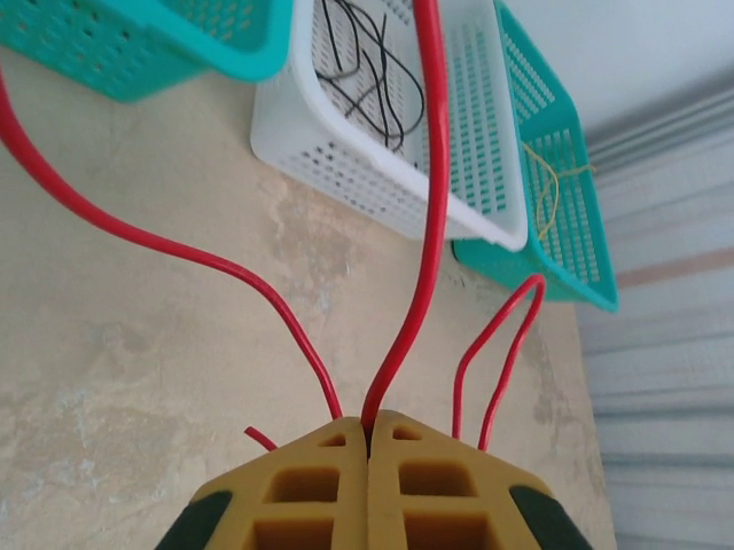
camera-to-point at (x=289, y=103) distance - 24.5 centimeters
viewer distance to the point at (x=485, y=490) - 6.2 centimeters
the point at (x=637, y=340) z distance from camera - 74.9 centimeters
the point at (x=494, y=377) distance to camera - 50.2 centimeters
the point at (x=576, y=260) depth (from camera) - 61.2 centimeters
